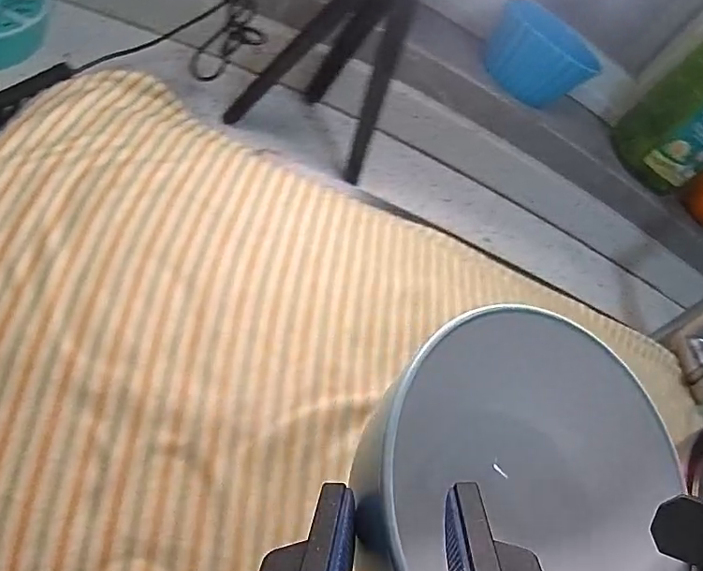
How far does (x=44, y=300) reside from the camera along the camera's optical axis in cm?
24.1

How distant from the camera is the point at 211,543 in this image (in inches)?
8.54

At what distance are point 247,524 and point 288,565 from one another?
0.500ft

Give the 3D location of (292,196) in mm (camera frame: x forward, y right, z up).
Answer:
(363, -38, 57)

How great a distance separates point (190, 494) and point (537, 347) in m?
0.157

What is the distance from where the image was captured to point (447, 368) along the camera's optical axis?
0.477ft

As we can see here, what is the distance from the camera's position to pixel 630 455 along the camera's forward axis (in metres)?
0.158

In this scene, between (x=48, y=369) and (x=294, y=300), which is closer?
(x=48, y=369)

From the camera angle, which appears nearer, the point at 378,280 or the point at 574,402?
the point at 574,402

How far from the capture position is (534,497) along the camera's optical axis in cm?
15.9

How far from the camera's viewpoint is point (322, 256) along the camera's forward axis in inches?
13.42

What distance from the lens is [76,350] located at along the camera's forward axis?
237 millimetres

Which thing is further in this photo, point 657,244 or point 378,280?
point 657,244

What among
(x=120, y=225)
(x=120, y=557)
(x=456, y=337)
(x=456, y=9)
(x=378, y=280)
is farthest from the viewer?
(x=456, y=9)

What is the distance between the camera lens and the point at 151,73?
42.0 centimetres

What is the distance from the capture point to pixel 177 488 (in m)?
0.225

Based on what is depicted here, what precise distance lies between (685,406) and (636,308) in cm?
15.0

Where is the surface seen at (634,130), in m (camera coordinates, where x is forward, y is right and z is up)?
(0.541, 0.293, 0.172)

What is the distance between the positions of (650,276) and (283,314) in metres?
0.492

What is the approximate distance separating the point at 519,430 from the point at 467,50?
0.453 m

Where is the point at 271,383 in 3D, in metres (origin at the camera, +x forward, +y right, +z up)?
(0.274, -0.039, -0.047)

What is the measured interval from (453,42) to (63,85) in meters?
0.353

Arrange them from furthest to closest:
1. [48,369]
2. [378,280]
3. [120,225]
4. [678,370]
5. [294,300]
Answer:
[678,370]
[378,280]
[294,300]
[120,225]
[48,369]
